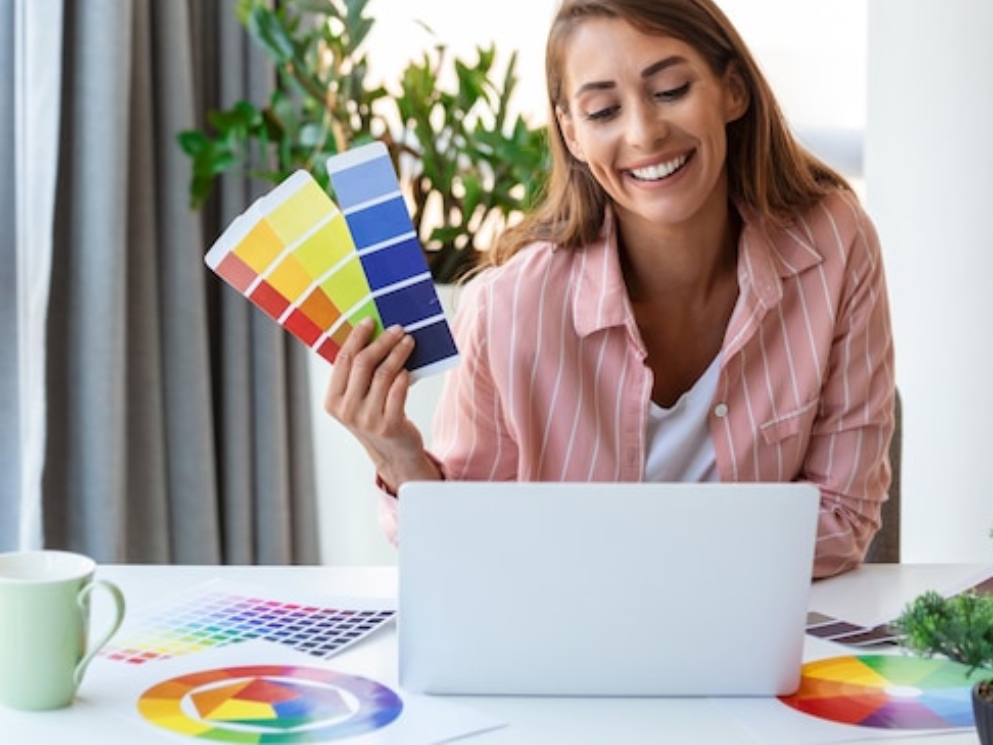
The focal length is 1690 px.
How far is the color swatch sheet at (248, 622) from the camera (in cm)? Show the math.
Edges: (129, 624), (395, 619)
Actual span ≈ 23.0 cm
Span in the image = √((395 - 129)² + (624 - 619)²) = 266 px
Depth = focal length · actual span / span in the image = 1690 · 23.0 / 266 = 146.1 cm
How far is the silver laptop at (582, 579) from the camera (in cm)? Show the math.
Edges: (397, 589), (811, 589)
Actual span ≈ 30.5 cm
Span in the image = 811 - 397 = 414 px
Depth = focal length · actual span / span in the image = 1690 · 30.5 / 414 = 124.5 cm
